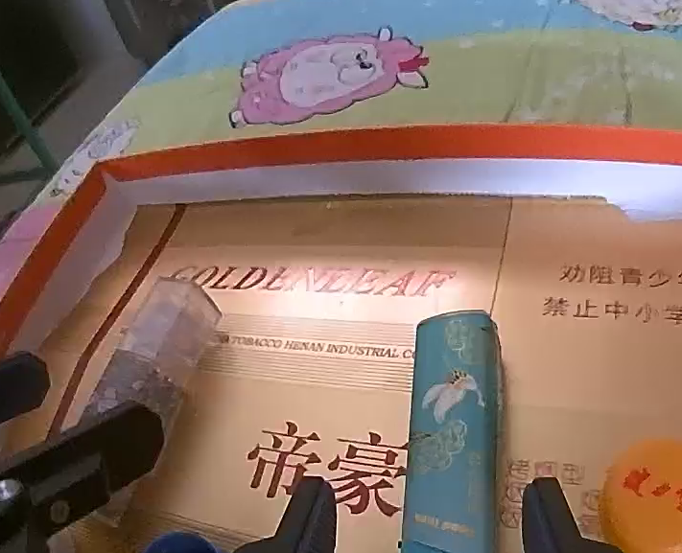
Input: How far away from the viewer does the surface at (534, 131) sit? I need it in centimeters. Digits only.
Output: 18.4
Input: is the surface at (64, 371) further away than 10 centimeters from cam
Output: Yes
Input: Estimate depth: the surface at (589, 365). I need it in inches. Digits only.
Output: 6.0
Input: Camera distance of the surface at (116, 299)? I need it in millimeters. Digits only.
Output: 235
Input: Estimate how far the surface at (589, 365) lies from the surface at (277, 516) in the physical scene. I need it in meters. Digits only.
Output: 0.095
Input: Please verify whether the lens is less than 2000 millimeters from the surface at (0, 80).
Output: Yes
